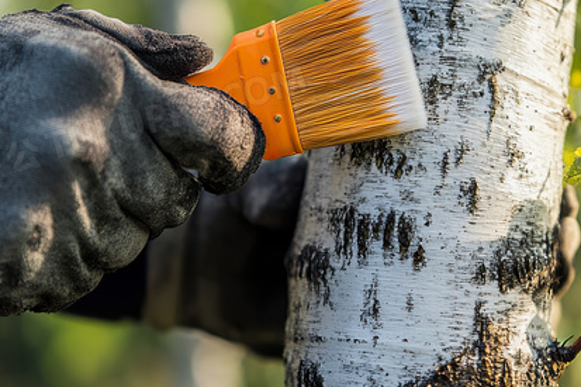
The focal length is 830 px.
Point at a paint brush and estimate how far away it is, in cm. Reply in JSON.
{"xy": [325, 73], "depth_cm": 39.8}
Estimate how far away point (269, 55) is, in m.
0.400
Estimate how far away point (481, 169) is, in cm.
38.9
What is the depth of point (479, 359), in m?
0.382
